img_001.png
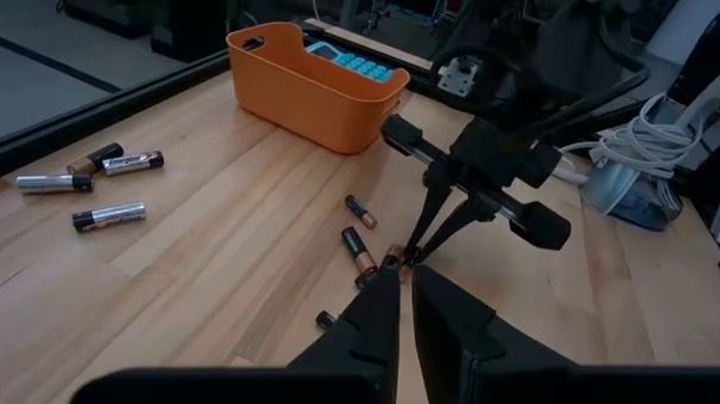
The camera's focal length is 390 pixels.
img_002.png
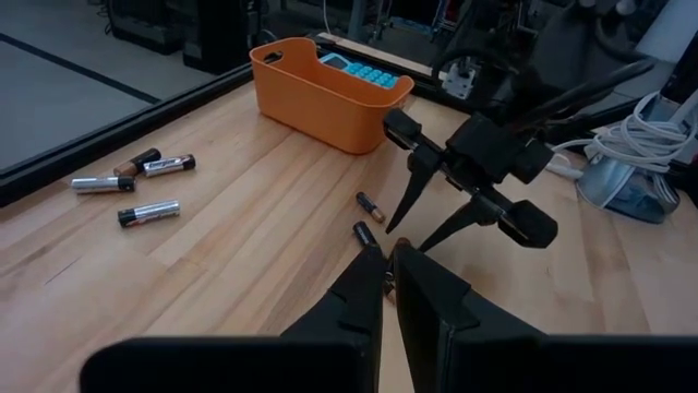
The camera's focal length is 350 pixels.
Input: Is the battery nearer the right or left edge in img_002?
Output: left
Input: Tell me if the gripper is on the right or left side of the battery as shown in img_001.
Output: right
